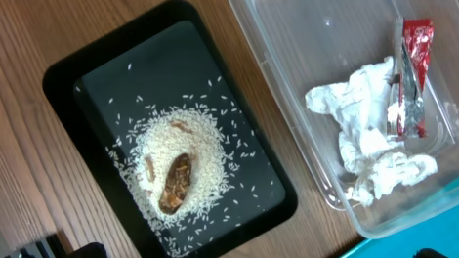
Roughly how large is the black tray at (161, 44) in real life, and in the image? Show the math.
Actual span ~ 28.1 cm
Edge pixels: (110, 34), (229, 249)
Span in pixels = sqrt((229 - 110)**2 + (249 - 34)**2) = 246 px
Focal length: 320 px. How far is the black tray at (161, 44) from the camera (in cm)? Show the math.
Distance from the camera = focal length * actual span / span in pixels = 320 * 28.1 / 246 = 36.6 cm
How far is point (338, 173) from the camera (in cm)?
38.6
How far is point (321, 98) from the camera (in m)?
0.35
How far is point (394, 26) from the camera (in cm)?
34.6
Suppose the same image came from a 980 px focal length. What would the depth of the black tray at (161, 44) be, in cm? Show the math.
Distance from the camera = focal length * actual span / span in pixels = 980 * 28.1 / 246 = 111.9 cm
